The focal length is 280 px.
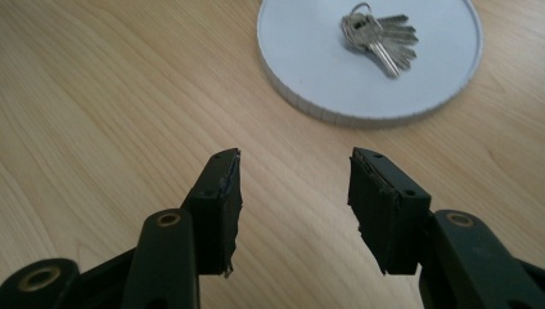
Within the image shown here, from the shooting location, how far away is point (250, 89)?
0.706 ft

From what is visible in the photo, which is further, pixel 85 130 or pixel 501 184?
pixel 85 130

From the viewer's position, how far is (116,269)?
0.205 ft

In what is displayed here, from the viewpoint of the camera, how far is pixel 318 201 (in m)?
0.181

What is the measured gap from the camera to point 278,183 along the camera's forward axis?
18.7 centimetres

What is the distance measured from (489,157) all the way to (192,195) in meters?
0.199

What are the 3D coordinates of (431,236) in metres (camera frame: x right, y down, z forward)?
(0.039, 0.020, 0.068)

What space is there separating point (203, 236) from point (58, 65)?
252 mm

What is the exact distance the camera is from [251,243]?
0.174 meters

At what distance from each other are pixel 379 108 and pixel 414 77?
0.038 m

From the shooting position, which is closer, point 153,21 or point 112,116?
point 112,116

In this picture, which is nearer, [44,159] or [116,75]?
[44,159]

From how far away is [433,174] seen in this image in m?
0.182

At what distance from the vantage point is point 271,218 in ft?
0.586

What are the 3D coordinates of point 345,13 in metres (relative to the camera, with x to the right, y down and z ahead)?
(0.059, -0.114, 0.226)

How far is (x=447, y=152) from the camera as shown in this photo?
18.7 cm

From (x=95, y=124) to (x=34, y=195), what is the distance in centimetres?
6.4
